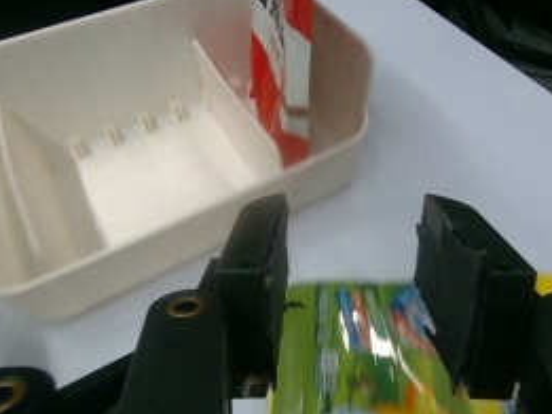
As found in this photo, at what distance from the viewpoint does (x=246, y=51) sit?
0.348 meters

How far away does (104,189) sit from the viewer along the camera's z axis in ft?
1.046

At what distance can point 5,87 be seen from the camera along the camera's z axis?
0.288 meters

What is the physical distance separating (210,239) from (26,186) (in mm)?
110

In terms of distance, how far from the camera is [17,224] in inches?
11.67

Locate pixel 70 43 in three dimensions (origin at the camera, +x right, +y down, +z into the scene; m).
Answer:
(-0.125, -0.100, 0.290)

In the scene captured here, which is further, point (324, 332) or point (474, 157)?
point (474, 157)

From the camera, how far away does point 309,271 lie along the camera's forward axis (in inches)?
10.61

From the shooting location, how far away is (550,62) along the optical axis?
4.395 ft

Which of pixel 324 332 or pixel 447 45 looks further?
pixel 447 45

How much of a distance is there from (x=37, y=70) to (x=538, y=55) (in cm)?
145.4

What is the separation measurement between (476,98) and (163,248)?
0.884ft

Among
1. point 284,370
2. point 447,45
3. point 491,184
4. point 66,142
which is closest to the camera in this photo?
point 284,370

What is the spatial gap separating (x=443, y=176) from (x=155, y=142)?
0.208 meters

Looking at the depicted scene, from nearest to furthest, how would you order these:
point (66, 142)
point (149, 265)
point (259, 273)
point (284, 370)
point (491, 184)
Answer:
point (259, 273), point (284, 370), point (149, 265), point (491, 184), point (66, 142)

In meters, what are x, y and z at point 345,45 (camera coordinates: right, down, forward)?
(0.042, -0.096, 0.272)

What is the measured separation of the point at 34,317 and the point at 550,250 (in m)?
0.293

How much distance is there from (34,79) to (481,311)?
30.1 centimetres

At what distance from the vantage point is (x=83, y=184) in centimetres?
32.2

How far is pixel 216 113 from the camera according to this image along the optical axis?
343 millimetres

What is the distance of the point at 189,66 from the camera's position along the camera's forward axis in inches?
13.26

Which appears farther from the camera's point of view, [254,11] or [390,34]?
[390,34]

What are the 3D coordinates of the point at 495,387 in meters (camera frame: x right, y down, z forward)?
(0.039, 0.032, 0.079)
